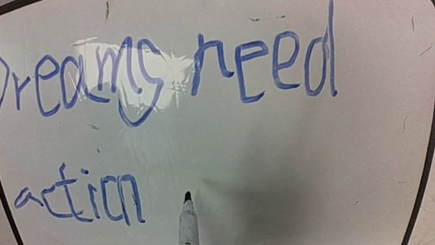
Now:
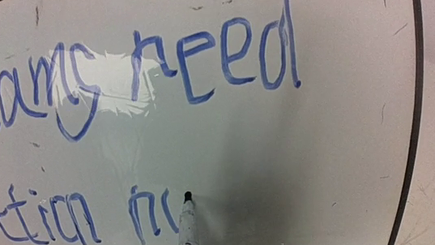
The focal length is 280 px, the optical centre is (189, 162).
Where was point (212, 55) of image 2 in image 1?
[265, 62]
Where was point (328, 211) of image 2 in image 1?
[351, 208]
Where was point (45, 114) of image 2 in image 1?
[108, 100]
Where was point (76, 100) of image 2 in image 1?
[140, 89]
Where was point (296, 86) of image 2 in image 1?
[333, 95]
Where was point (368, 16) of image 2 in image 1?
[397, 38]
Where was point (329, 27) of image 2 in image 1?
[364, 46]
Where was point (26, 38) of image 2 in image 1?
[94, 29]
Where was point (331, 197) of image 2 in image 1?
[354, 195]
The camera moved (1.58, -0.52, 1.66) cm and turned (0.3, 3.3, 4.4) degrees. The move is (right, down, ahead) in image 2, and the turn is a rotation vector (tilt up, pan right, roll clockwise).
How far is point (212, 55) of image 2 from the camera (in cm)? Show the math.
Same point in image 1: (265, 62)
Lens distortion: too large to triangulate
Depth by eye ≈ 11.0 cm
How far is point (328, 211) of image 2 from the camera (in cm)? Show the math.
Same point in image 1: (351, 208)
Lens distortion: too large to triangulate
Depth by eye ≈ 13.8 cm
